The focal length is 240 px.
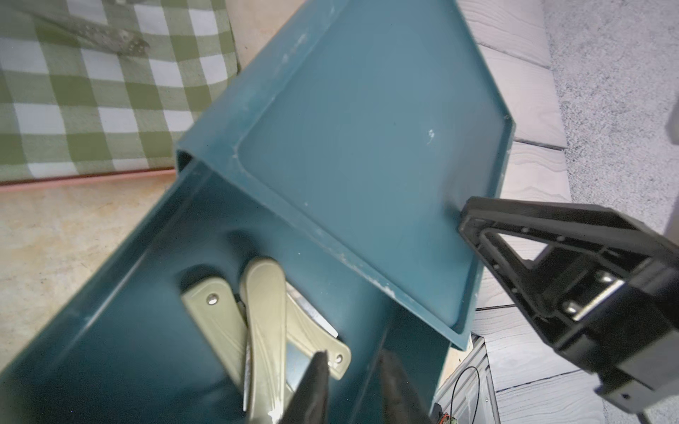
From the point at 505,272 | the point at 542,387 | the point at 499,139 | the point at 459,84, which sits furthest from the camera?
the point at 542,387

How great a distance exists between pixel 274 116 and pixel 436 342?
0.167 m

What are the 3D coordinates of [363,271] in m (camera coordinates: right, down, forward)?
(0.008, 0.020, 0.108)

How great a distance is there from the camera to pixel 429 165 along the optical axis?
146mm

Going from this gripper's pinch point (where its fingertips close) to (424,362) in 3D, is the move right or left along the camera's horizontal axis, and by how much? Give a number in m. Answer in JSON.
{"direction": "right", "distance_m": 0.054}

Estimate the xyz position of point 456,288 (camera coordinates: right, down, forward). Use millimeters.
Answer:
(72, 40, 157)

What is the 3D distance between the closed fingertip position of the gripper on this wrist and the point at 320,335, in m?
0.074

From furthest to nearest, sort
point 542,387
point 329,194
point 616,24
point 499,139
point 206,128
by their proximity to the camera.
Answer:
1. point 542,387
2. point 616,24
3. point 499,139
4. point 329,194
5. point 206,128

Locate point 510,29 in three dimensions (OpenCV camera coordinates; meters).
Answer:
(0.263, -0.295, 0.385)

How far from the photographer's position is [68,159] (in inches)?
7.74

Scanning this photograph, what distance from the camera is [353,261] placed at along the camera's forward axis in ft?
0.343

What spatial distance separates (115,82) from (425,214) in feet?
0.993

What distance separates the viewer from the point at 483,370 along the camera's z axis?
576 mm

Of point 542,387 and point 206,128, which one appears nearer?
point 206,128

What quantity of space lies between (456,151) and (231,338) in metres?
0.177

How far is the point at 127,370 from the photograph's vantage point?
4.40 inches

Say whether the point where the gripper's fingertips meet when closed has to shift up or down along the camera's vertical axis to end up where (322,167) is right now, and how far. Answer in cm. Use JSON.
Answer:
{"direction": "up", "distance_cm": 7.3}

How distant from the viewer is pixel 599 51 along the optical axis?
0.357m

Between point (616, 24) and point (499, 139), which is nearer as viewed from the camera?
point (499, 139)

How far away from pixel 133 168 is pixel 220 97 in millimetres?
210

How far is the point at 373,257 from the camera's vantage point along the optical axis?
11.5cm

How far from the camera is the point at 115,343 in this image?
109 millimetres

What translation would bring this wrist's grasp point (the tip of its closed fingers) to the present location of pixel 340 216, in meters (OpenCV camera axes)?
(-0.003, -0.053, 0.010)

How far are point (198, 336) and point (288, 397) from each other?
0.062 m

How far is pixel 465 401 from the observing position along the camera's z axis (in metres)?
0.523

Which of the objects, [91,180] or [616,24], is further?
[616,24]

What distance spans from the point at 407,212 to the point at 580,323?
9.2 cm
